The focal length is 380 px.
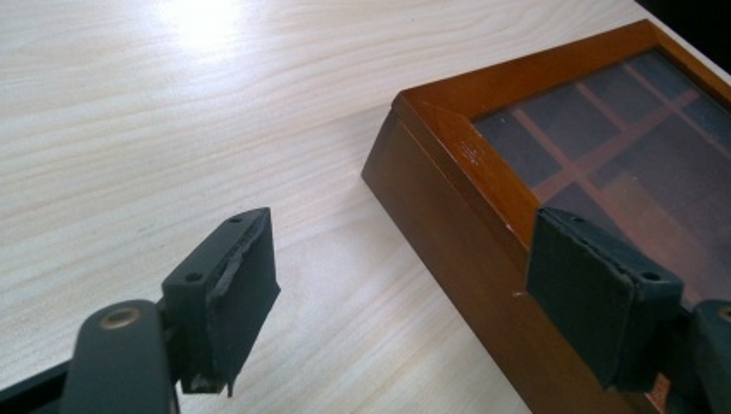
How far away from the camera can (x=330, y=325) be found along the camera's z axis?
0.16 m

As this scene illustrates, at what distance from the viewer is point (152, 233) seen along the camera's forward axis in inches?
6.29

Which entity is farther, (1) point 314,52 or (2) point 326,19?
(2) point 326,19

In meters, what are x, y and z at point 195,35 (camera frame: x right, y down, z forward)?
(-0.104, -0.106, 0.228)

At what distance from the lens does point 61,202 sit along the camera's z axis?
15.6 centimetres

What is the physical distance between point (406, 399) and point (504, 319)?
0.176 ft

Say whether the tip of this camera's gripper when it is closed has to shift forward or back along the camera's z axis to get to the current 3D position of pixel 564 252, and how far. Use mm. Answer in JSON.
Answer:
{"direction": "back", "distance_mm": 31}

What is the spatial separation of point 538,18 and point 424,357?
0.36 meters

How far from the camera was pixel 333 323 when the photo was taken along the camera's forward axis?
0.16m

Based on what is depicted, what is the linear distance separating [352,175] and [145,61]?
0.13 meters

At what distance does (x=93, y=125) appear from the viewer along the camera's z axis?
178 millimetres

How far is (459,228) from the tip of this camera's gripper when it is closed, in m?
0.06

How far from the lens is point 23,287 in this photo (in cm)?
13.7

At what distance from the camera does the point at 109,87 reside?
0.629 feet

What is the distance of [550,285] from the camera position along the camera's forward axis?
3.45 inches

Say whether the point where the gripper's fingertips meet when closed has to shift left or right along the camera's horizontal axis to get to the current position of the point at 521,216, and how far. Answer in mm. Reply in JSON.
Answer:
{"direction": "right", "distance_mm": 49}

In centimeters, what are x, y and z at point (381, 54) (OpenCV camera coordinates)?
(1.2, -11.1, 27.0)

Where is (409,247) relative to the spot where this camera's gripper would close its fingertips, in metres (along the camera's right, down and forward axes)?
(0.013, 0.013, 0.079)

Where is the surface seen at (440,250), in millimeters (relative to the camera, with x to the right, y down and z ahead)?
(35, 21, 178)

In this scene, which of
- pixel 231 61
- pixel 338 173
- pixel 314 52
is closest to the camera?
pixel 338 173

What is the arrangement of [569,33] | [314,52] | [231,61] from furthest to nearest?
1. [569,33]
2. [314,52]
3. [231,61]

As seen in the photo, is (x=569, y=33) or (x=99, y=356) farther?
(x=569, y=33)

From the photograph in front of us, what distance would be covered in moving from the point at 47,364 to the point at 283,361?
8.0 centimetres

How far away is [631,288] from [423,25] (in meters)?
0.29

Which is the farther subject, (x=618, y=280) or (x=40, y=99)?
(x=40, y=99)

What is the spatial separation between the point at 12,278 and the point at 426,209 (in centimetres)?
16.5

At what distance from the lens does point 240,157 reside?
192 mm
